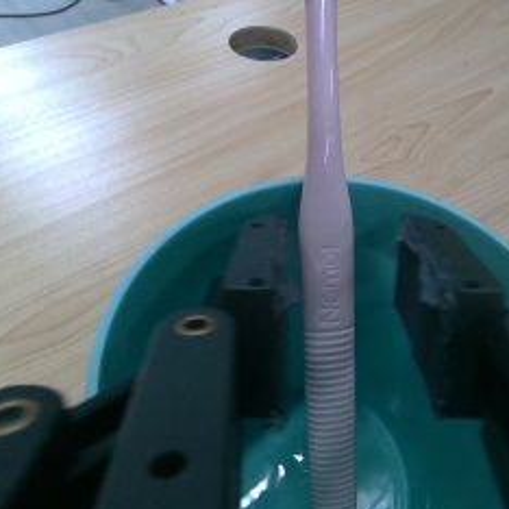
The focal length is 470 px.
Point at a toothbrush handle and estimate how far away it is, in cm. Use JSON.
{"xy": [327, 270], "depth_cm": 9.5}
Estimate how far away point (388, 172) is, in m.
0.26
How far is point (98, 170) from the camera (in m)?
0.24
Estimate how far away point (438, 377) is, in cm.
8.0
